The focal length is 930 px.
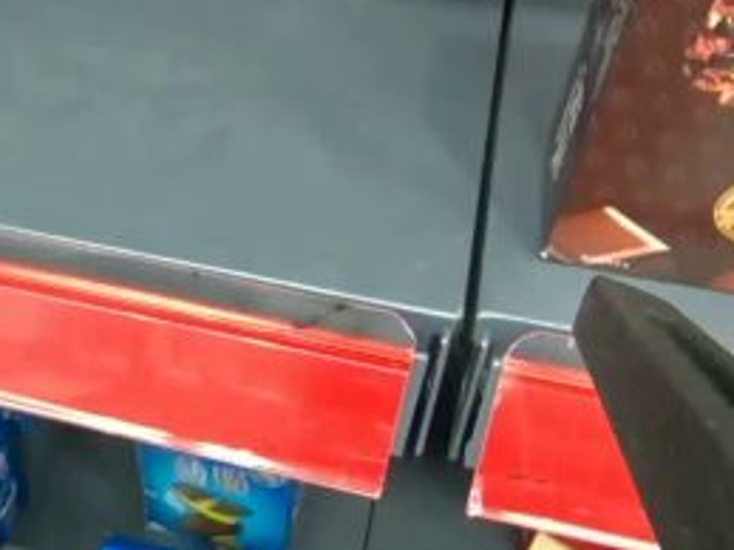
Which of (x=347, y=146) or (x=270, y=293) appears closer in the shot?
(x=270, y=293)

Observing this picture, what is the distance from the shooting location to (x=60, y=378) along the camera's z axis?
0.235 meters

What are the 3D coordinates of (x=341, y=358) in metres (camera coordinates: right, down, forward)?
(-0.007, 0.020, 0.224)

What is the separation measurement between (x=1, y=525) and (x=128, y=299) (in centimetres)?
43.5

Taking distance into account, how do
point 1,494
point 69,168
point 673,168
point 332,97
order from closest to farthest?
point 673,168, point 69,168, point 332,97, point 1,494

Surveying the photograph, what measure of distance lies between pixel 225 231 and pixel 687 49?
0.109 metres

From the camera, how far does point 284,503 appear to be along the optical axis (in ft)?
1.793

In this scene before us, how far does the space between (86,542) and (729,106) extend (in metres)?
0.520

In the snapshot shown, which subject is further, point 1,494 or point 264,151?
point 1,494

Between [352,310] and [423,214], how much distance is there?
0.038 meters

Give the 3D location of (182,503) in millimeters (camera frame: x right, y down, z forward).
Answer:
(-116, 144, 567)

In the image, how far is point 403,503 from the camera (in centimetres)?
65.2

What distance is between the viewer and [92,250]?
0.229m

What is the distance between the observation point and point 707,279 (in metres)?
0.236

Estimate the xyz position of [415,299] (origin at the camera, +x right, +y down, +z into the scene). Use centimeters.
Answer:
(1.0, 0.6, 22.9)

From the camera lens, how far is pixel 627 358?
11.9 cm

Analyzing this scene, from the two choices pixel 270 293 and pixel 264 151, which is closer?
pixel 270 293

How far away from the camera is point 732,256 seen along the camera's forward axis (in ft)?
0.756

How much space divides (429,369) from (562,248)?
43 millimetres

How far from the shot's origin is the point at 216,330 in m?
0.224

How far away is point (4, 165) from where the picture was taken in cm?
24.7

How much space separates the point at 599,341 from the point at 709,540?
32 mm

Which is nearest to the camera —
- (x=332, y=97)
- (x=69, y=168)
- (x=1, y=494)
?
(x=69, y=168)
